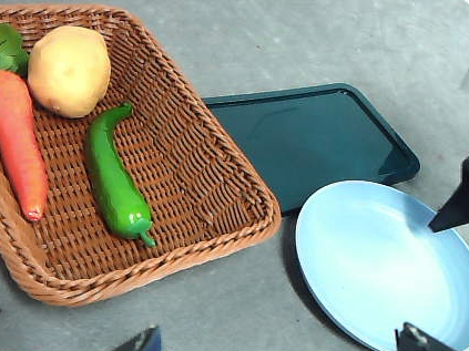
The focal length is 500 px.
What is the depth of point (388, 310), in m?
0.458
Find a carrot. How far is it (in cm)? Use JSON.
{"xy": [12, 134], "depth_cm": 37.7}
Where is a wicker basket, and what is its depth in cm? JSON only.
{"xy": [207, 225], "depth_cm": 43.1}
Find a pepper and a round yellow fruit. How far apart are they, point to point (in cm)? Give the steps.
Pepper: pixel (116, 176), depth ≈ 38.8 cm
Round yellow fruit: pixel (70, 70), depth ≈ 41.0 cm
Offset across the image ≈ 9.9 cm
Depth offset = 41.0 − 38.8 = 2.2 cm
Distance = √(offset across the image² + depth offset²) = √(9.9² + 2.2²) = 10.1 cm
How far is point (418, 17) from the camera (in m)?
0.899
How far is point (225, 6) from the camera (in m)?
0.686
